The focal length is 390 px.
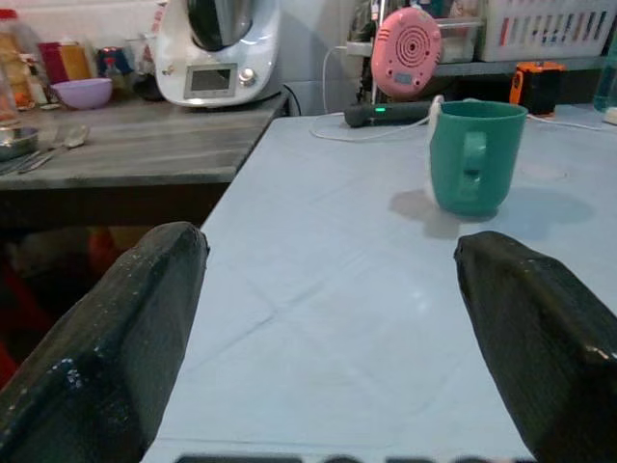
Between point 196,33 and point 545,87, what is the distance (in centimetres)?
70.8

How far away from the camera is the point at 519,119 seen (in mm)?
306

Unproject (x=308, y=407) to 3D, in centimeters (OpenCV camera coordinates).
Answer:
(0.1, 9.0, 19.7)

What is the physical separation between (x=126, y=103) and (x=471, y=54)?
2.822 feet

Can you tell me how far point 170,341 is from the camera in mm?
77

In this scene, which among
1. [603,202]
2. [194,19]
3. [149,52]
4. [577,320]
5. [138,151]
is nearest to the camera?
[577,320]

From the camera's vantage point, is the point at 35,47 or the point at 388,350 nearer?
the point at 388,350

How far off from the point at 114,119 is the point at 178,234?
0.938 metres

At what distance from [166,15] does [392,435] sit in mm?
1035

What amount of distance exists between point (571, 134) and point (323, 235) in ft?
1.566

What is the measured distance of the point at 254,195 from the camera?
17.87 inches

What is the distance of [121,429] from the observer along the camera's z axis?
6.2 centimetres

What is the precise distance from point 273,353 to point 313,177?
29.4 centimetres

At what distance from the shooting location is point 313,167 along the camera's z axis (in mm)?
527

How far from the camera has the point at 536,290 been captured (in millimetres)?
69

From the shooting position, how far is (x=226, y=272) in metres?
0.311

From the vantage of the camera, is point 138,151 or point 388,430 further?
point 138,151

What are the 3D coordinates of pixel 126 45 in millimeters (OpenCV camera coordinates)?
(-509, -516, 1110)

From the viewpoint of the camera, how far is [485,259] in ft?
0.288

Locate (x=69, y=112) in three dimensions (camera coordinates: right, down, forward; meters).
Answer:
(-0.608, -0.297, 1.007)

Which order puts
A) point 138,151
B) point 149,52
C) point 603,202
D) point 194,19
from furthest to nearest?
point 149,52 → point 194,19 → point 138,151 → point 603,202

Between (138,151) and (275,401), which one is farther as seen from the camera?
(138,151)

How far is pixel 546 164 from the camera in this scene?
48.3 cm
